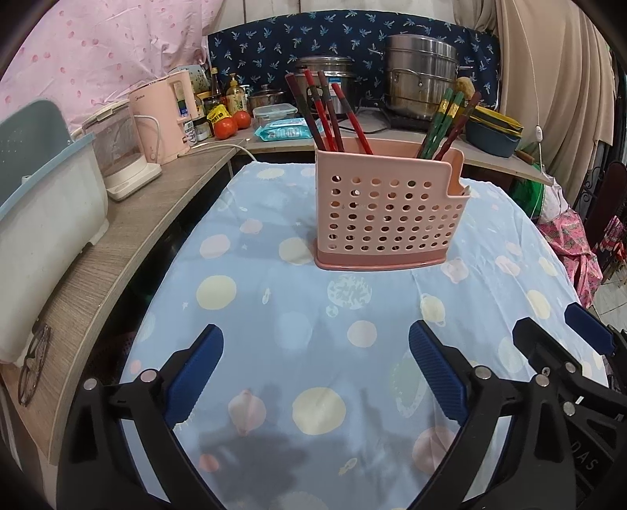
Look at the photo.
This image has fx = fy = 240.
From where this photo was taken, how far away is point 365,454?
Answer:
148 mm
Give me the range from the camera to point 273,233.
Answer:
347 mm
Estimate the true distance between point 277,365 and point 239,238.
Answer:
197 mm
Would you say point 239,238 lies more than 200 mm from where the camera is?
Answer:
Yep
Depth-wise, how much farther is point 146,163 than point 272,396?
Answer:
289 mm
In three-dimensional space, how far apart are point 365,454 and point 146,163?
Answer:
705 mm
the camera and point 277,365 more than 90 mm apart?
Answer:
Yep
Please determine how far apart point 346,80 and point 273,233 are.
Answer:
746 mm
